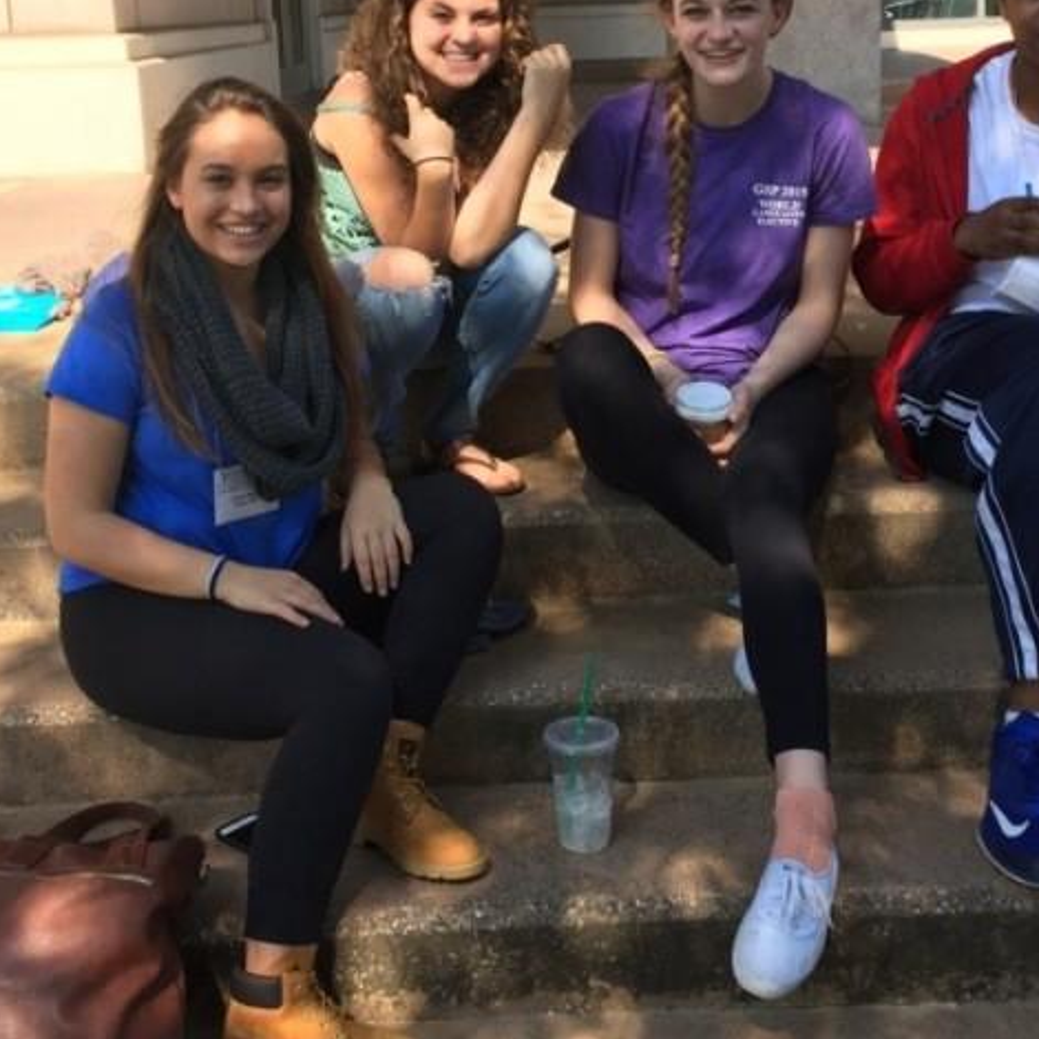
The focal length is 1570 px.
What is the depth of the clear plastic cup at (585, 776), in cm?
254.7
